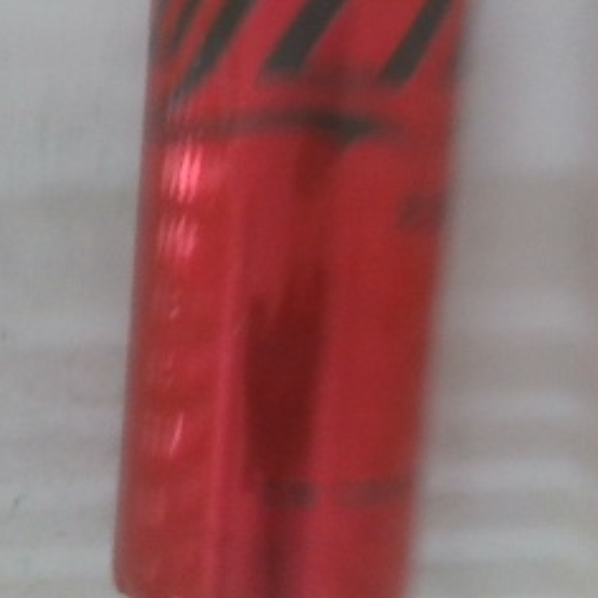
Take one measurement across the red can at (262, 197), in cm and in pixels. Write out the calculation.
Actual span ~ 5.1 cm
Opposite edges: (142, 189), (443, 209)
Apparent span = sqrt((443 - 142)**2 + (209 - 189)**2) = 302 px
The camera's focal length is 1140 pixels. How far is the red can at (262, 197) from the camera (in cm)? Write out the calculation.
Distance = focal length * actual span / apparent span = 1140 * 5.1 / 302 = 19.3 cm
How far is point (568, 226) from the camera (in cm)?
24.4
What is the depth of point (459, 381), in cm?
24.3
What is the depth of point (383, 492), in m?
0.192
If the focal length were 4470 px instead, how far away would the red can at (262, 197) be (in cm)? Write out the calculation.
Distance = focal length * actual span / apparent span = 4470 * 5.1 / 302 = 75.5 cm
